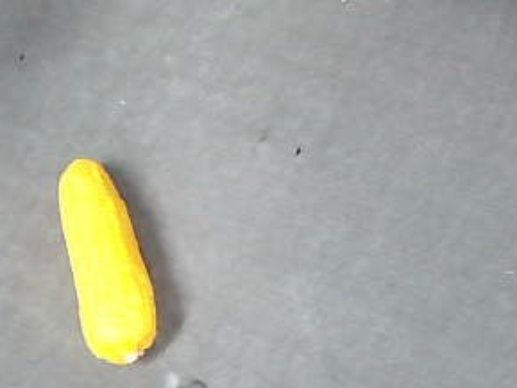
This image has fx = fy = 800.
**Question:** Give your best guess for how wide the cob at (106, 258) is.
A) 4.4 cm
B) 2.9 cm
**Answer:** A

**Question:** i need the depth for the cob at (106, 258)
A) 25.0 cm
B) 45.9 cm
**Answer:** B

